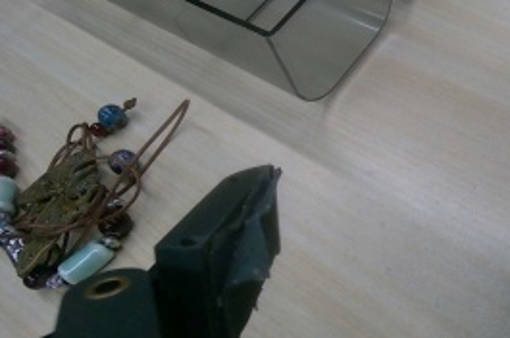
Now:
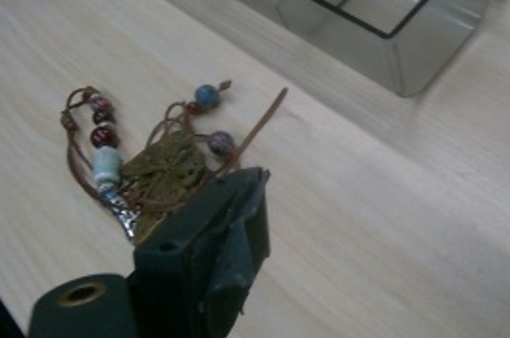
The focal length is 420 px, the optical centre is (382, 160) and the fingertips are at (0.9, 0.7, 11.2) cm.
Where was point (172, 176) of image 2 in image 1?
[64, 199]
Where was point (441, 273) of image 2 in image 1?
[349, 275]
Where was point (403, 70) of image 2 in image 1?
[291, 68]
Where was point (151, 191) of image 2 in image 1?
[42, 216]
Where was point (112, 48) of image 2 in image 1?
[17, 77]
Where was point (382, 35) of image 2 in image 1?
[263, 33]
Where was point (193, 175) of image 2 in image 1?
[85, 195]
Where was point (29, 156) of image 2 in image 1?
out of view
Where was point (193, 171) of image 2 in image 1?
[86, 191]
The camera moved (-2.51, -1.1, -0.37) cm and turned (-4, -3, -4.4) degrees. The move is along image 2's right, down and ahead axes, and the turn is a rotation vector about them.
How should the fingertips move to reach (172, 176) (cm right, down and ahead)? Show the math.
Match in image 1: (64, 199)
Lens distortion: small
With the camera's turn undone = (64, 199) rotated by (4, 3, 4.4) degrees = (97, 146)
Disparity in x = 97 - 172 = -75 px
Pixels from centre = 97 - 382 = -285 px
Depth = (focal length * move right - pixels from centre * move ahead) / disparity = (420 * (-2.51) - (-285) * (-0.37)) / (-75) = (-1054.2 - 105.45) / (-75) = -1159.65 / (-75) = 15.5 cm
Right of the camera = (x - centre x) * depth / focal length = (172 - 382) * 15.5 / 420 = -7.8 cm
Down from the camera = (y - centre y) * depth / focal length = (176 - 160) * 15.5 / 420 = 0.6 cm
Offset = (right, down, depth) - fingertips = (-7.8, 0.6, 15.5) - (0.9, 0.7, 11.2) = (-8.7, -0.1, 4.3) cm
Would closing now pinch that exact spot? no
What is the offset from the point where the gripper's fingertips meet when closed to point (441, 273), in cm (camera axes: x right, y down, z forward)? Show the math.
Match in image 1: (349, 275)
Lens distortion: small
With the camera's turn undone = (349, 275) rotated by (4, 3, 4.4) degrees = (364, 242)
Disparity in x = 364 - 441 = -77 px
Pixels from centre = 364 - 382 = -18 px
Depth = (focal length * move right - pixels from centre * move ahead) / disparity = (420 * (-2.51) - (-18) * (-0.37)) / (-77) = (-1054.2 - 6.66) / (-77) = -1060.86 / (-77) = 13.8 cm
Right of the camera = (x - centre x) * depth / focal length = (441 - 382) * 13.8 / 420 = 1.9 cm
Down from the camera = (y - centre y) * depth / focal length = (273 - 160) * 13.8 / 420 = 3.7 cm
Offset = (right, down, depth) - fingertips = (1.9, 3.7, 13.8) - (0.9, 0.7, 11.2) = (1.0, 3.0, 2.6) cm
Would closing now pinch that exact spot? no
